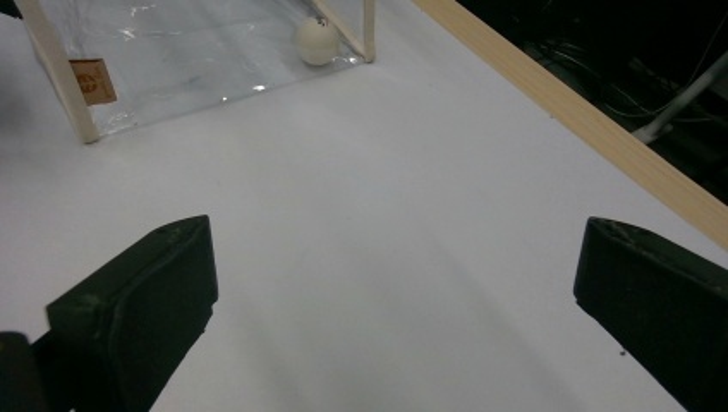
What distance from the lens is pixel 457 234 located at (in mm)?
258

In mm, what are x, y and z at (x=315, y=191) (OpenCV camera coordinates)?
(-34, -10, 260)

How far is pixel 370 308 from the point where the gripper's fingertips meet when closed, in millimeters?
118

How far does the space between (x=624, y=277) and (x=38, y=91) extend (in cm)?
36.9

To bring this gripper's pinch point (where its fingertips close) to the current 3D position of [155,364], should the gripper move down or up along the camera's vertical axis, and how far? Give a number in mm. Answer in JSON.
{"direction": "down", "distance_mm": 21}

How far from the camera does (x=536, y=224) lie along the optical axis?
0.899ft

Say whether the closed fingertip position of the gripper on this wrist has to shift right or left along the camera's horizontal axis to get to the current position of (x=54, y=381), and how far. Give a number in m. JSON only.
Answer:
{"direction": "left", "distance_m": 0.053}

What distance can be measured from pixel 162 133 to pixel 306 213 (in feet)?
0.409

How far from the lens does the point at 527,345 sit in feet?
0.721

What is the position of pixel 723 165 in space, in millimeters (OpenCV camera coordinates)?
(874, -96, 900)

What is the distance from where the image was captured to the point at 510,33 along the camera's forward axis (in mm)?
1521

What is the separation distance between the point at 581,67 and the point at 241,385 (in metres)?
1.856

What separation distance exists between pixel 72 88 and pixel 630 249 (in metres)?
0.286

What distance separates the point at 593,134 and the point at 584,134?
11mm

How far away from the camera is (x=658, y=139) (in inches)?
54.04

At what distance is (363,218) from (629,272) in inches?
7.34

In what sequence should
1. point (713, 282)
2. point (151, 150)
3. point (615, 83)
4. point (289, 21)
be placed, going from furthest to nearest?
1. point (615, 83)
2. point (289, 21)
3. point (151, 150)
4. point (713, 282)

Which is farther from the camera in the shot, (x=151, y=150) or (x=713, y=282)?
(x=151, y=150)

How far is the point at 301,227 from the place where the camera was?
0.794ft

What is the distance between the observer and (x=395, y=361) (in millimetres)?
203

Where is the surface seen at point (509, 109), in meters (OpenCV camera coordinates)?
(0.137, -0.091, 0.350)

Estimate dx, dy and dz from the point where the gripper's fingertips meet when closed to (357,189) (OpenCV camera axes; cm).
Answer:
(-1.3, -1.8, 15.4)

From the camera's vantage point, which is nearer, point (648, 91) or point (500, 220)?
point (500, 220)

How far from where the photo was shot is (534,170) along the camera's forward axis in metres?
0.306

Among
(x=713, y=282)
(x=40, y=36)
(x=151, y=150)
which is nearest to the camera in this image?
(x=713, y=282)

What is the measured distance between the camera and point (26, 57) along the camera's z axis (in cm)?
29.3

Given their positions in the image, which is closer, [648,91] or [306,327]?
[306,327]
